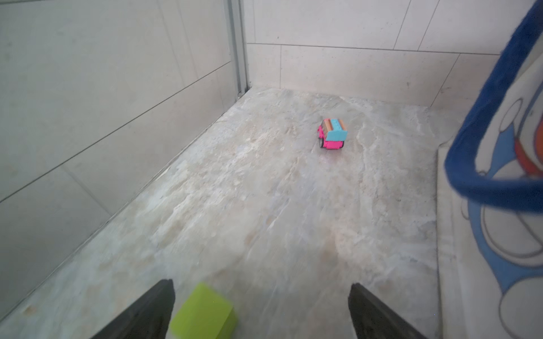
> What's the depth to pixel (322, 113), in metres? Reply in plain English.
The camera is separated from pixel (322, 113) by 0.335 m.
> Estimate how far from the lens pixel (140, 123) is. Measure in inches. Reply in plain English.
From the lens, pixel (140, 123) is about 10.8 in away.
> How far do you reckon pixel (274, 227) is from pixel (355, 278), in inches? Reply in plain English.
Between pixel (274, 227) and pixel (355, 278), the distance is 3.1 in.
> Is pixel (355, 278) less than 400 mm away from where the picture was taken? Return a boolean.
true
